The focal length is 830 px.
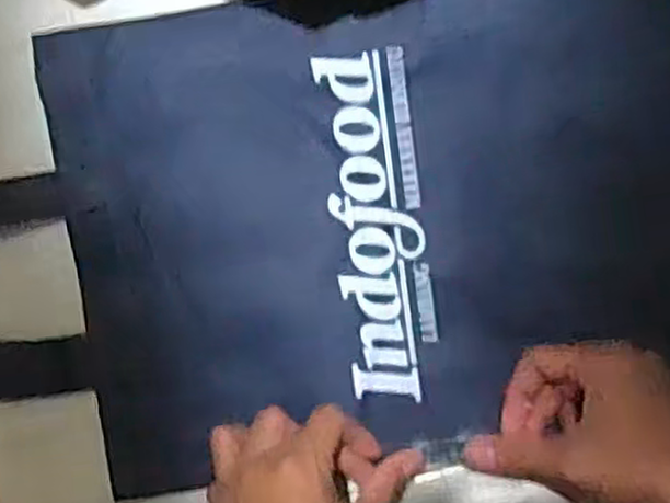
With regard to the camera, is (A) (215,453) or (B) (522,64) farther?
(B) (522,64)

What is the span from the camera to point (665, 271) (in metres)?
0.533

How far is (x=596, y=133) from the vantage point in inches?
21.06

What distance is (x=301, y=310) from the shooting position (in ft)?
1.716

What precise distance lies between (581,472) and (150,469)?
0.256 meters

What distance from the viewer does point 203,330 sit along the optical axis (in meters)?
0.527

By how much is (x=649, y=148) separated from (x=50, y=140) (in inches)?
14.50

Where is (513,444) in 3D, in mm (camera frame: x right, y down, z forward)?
(96, 106, 473)

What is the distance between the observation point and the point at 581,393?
1.502 ft

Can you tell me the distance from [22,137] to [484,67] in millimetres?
294

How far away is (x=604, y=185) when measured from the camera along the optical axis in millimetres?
536

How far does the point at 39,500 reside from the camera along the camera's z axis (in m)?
0.542

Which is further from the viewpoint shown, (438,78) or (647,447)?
(438,78)

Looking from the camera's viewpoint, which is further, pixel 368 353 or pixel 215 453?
pixel 368 353

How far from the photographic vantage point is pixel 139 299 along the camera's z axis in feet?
1.728

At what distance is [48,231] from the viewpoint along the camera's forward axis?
52.1 cm

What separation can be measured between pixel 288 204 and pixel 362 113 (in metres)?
0.072

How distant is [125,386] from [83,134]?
16.6cm

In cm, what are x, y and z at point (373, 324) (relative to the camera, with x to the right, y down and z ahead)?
(2.2, 4.6, 52.3)

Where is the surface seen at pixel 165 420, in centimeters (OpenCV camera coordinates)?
(-11.0, 10.9, 52.2)

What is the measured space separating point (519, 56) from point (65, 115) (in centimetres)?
28.5
